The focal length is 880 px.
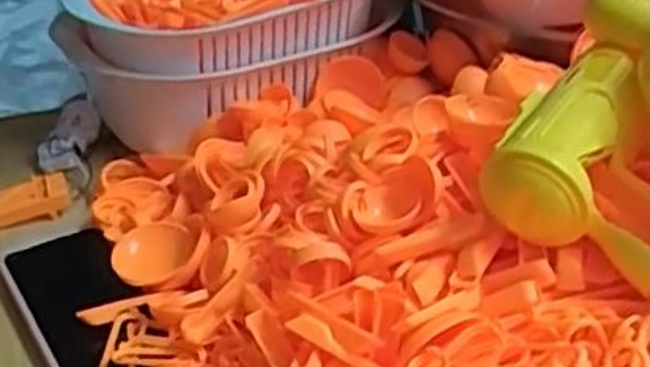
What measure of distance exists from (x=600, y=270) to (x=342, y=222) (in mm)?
139

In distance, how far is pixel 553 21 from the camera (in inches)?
27.96

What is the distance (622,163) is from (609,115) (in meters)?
0.026

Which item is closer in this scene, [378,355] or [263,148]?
[378,355]

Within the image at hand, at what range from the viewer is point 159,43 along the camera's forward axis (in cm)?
66.9

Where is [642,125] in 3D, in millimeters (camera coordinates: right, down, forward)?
(165, -31, 479)

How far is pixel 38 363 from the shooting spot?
0.545 metres

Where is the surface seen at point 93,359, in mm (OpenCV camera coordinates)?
(-143, 109, 541)

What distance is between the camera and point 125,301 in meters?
0.558

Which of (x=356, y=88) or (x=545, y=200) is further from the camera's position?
(x=356, y=88)

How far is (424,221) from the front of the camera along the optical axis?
0.504 m

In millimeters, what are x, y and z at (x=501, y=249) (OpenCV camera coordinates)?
(93, 35, 482)

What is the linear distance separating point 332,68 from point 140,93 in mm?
159

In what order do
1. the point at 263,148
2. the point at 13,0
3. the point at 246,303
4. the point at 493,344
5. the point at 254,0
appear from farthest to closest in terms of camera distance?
1. the point at 13,0
2. the point at 254,0
3. the point at 263,148
4. the point at 246,303
5. the point at 493,344

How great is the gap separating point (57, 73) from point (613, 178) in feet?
2.529

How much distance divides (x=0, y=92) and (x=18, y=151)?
300 mm

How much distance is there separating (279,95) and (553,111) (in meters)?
0.271

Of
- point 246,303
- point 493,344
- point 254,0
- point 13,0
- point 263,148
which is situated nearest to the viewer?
point 493,344

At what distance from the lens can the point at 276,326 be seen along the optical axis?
0.486 meters

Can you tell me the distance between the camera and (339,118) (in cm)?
65.0

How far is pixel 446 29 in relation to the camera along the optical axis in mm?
766

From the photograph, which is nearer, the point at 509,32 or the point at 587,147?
the point at 587,147

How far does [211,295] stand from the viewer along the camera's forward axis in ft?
1.757
